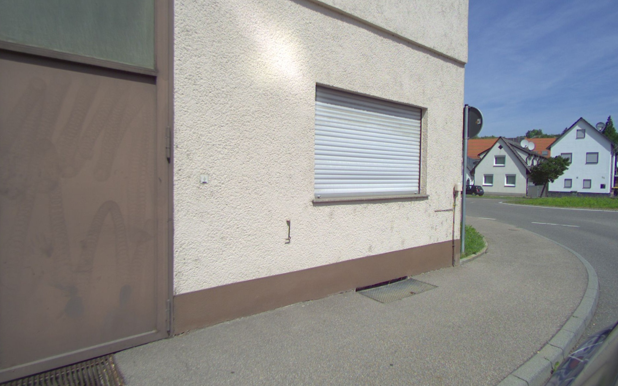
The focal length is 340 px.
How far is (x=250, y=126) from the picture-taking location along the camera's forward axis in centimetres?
335

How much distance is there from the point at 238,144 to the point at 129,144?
952 millimetres

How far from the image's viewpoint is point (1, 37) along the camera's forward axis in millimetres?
2128

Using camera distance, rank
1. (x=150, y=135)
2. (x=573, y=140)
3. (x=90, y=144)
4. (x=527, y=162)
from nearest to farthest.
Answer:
1. (x=90, y=144)
2. (x=150, y=135)
3. (x=573, y=140)
4. (x=527, y=162)

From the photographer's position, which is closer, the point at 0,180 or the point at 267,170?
the point at 0,180

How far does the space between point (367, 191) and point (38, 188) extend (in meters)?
3.44

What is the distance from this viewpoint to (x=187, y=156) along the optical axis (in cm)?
296

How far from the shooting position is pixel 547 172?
3767 cm

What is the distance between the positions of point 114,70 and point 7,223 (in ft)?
4.05

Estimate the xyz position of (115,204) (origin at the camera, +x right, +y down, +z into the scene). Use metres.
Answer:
(-1.47, 0.08, 2.60)

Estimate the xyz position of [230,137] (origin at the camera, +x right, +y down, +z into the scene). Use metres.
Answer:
(-0.75, -0.51, 3.23)

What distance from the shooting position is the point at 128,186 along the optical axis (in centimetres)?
266

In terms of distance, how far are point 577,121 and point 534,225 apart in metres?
36.5

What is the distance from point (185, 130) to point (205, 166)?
0.35 metres

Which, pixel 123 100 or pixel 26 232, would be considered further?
pixel 123 100

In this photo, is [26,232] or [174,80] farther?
[174,80]

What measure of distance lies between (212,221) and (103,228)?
34.2 inches

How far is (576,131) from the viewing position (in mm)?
40763

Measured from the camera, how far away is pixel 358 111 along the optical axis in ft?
14.2

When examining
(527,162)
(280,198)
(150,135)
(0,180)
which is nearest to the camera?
(0,180)

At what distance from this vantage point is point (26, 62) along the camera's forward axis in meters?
2.21

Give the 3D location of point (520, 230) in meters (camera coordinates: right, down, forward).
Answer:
(6.55, 1.12, 10.83)

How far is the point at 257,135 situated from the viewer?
3.40 m
